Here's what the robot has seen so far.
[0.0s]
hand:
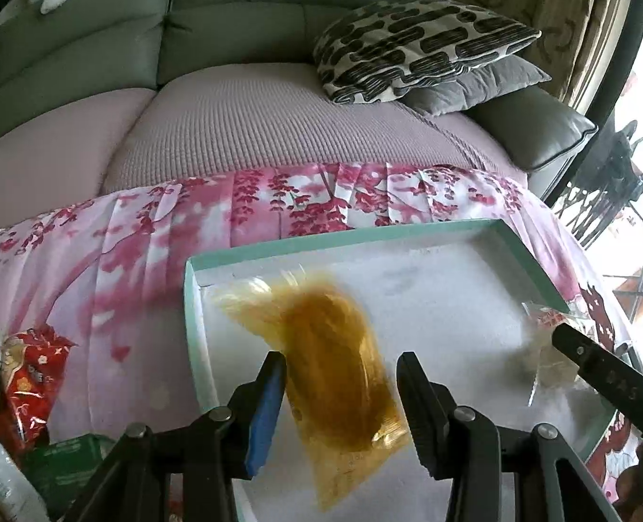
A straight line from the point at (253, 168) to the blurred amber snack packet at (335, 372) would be ten inches long.
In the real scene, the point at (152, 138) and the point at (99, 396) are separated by fourteen inches, point to point.
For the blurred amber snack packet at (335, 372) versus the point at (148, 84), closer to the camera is the blurred amber snack packet at (335, 372).
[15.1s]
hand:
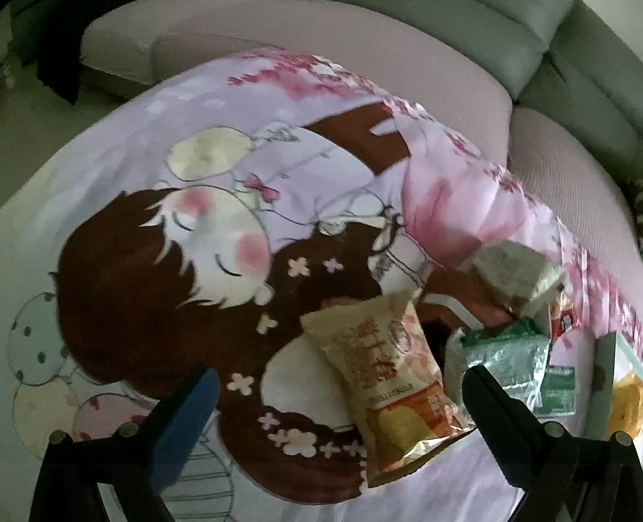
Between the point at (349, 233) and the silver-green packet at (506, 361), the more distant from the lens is the point at (349, 233).
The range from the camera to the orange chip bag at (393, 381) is five inches.
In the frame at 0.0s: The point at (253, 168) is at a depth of twelve inches.
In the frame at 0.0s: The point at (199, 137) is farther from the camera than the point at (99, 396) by eight inches.
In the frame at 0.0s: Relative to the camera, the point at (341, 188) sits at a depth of eleven inches.
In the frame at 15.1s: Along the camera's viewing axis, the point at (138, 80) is twenty-two inches out.
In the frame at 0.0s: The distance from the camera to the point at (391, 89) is seventeen inches.
